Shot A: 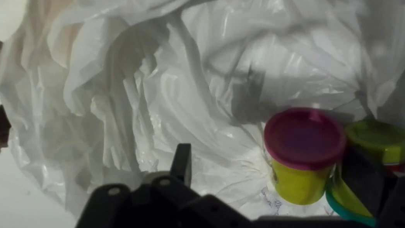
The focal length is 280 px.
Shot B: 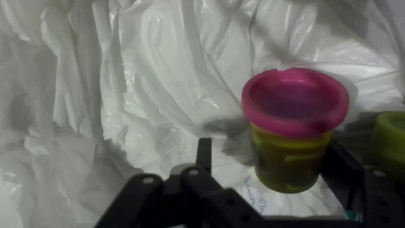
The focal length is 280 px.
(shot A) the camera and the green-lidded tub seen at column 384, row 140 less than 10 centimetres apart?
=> no
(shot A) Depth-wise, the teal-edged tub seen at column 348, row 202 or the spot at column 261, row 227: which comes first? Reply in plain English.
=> The spot at column 261, row 227 is closest.
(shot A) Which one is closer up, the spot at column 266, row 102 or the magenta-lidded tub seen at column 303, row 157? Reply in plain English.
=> That would be the magenta-lidded tub seen at column 303, row 157.
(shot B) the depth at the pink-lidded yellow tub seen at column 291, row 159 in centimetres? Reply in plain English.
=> Around 13.4 centimetres.
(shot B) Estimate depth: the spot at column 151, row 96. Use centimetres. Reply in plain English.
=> 18.8 centimetres.
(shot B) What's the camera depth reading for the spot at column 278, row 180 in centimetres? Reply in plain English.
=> 14.5 centimetres or so.
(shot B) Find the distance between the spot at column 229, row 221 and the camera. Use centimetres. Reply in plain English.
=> 8.5 centimetres.
